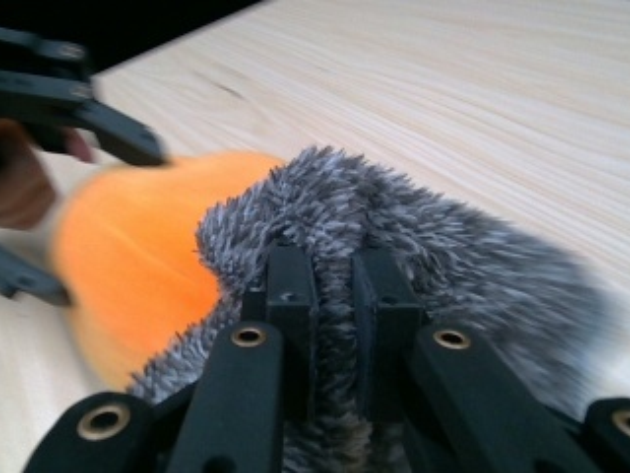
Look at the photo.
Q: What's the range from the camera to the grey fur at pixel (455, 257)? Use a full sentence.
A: From the lens, the grey fur at pixel (455, 257) is about 106 mm away.
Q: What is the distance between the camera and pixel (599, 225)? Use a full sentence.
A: From the lens, pixel (599, 225) is about 236 mm away.
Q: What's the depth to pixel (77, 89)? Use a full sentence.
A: Along the camera's viewing axis, pixel (77, 89) is 165 mm out.
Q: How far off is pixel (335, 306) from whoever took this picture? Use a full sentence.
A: In this image, the depth of pixel (335, 306) is roughly 90 mm.
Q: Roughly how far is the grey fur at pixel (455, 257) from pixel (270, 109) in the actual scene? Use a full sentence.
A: A string stretched from the grey fur at pixel (455, 257) to pixel (270, 109) would measure 298 mm.
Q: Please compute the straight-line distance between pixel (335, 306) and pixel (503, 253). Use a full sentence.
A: A string stretched from pixel (335, 306) to pixel (503, 253) would measure 45 mm.
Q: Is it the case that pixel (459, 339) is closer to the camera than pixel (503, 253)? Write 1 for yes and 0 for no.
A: 1
